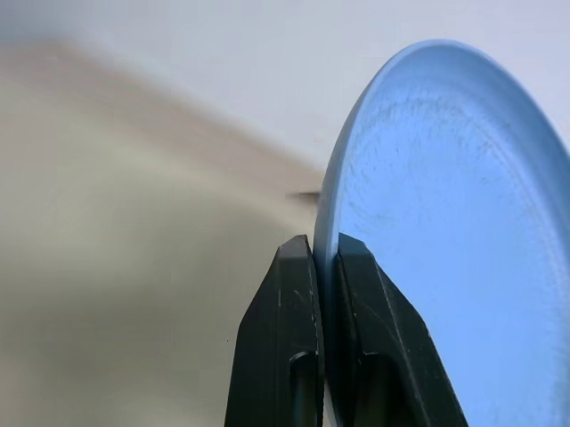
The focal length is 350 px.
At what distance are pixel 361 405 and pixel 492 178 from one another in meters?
0.16

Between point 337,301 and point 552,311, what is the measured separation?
0.565ft

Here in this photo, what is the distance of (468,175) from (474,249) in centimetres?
3.5

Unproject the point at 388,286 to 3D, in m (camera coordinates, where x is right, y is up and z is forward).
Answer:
(0.021, -0.015, 0.071)

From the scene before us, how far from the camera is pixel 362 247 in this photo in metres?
0.08

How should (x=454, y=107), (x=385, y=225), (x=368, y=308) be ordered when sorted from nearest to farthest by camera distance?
(x=368, y=308), (x=385, y=225), (x=454, y=107)

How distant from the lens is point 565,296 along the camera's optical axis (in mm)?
190

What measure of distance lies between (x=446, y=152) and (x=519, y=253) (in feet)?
0.24

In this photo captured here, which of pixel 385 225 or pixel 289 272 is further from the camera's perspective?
pixel 385 225

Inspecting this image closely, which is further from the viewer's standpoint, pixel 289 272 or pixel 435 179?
pixel 435 179

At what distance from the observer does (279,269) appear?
0.08 metres

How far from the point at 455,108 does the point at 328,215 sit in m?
0.12

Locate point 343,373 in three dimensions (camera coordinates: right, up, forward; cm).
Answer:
(1.1, -3.0, 6.7)

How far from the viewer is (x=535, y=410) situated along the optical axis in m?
0.16

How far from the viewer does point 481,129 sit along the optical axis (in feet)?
0.58

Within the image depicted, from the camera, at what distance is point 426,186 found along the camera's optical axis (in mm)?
145

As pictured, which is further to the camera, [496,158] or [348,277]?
[496,158]

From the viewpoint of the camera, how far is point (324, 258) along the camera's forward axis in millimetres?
80

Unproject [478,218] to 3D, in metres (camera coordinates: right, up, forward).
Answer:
(0.093, -0.002, 0.167)

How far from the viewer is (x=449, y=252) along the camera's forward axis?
0.487 ft

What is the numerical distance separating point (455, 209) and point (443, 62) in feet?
0.21

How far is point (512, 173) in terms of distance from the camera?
0.618ft

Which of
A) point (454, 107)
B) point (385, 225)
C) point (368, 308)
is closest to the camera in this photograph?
point (368, 308)
